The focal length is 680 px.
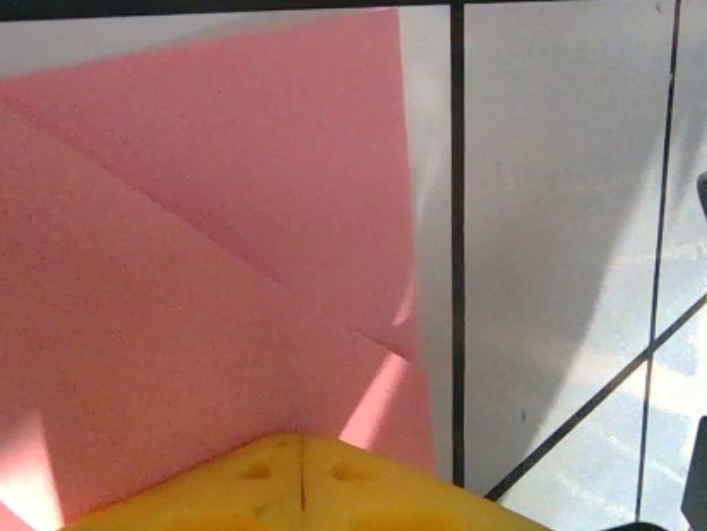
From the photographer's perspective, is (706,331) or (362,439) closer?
(362,439)

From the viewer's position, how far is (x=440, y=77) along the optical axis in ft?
0.351

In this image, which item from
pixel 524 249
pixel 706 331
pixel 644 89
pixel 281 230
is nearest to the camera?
pixel 281 230

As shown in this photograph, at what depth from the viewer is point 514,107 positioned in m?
0.125

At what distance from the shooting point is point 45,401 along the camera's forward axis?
65 millimetres

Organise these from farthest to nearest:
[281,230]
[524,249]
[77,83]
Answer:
[524,249] → [281,230] → [77,83]

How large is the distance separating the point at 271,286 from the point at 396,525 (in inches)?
1.22

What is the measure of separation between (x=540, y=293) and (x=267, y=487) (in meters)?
0.088

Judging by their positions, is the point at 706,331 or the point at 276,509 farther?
the point at 706,331

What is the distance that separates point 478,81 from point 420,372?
5.0cm

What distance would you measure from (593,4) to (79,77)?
0.115 m

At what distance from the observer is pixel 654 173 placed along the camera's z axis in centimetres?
18.6

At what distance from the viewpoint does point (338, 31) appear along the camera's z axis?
8.8 centimetres

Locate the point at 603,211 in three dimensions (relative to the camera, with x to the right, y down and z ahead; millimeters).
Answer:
(58, -13, 165)

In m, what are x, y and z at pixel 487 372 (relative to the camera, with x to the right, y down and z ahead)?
(0.026, 0.021, 0.136)

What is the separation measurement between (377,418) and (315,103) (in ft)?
0.162

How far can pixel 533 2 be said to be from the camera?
0.124m

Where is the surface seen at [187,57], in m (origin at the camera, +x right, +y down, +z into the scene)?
(-0.018, -0.023, 0.072)

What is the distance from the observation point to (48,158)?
6.1 cm

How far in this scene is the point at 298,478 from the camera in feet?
0.257

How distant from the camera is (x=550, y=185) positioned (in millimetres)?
142

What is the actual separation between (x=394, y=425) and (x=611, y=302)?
9.0cm

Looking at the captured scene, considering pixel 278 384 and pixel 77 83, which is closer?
pixel 77 83
